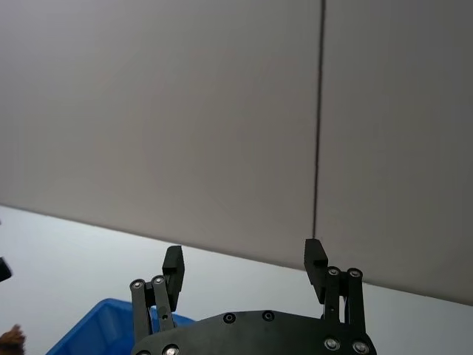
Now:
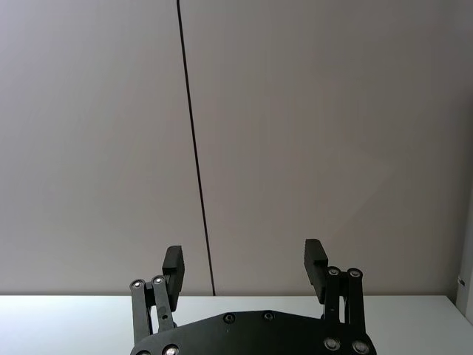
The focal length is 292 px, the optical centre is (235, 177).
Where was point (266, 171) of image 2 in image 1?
[405, 144]
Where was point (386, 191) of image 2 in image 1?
out of view
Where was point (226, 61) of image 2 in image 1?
out of view
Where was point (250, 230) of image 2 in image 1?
[369, 210]
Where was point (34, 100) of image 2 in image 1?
[153, 46]
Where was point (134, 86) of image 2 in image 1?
[257, 30]
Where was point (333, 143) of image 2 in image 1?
out of view
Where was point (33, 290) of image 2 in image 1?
[139, 231]
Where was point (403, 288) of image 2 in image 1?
out of view
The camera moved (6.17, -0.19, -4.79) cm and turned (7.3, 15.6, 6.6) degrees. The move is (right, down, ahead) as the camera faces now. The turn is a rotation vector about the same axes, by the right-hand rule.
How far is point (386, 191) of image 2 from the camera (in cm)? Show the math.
In image 1: out of view, so can't triangulate
Depth by eye ≈ 48.0 cm
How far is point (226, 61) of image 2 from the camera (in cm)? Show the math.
In image 1: out of view, so can't triangulate
Depth by eye ≈ 45.2 cm
